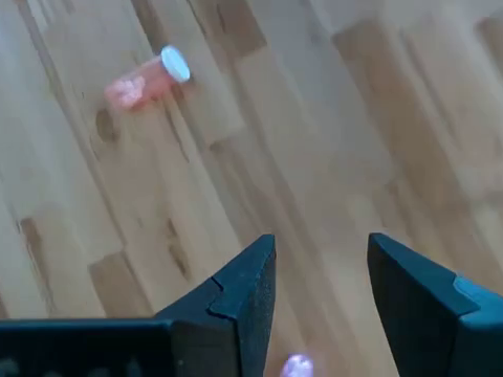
The off-center distance of the pink bottle at (163, 72) from the gripper centerline is 0.110 meters left.
The up/down move of the end effector in its own frame that lines it up with the pink bottle at (163, 72) is 0.048 meters up.
The gripper's remaining advance to be level with the pink bottle at (163, 72) is 0.176 meters.
